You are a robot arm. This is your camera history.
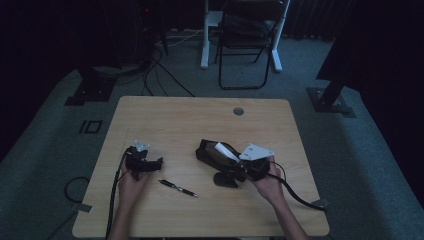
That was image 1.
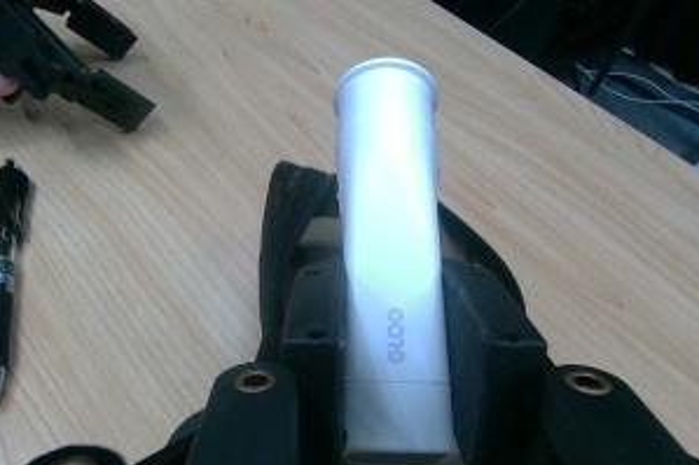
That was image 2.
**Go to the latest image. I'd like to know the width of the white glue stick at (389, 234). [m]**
0.02

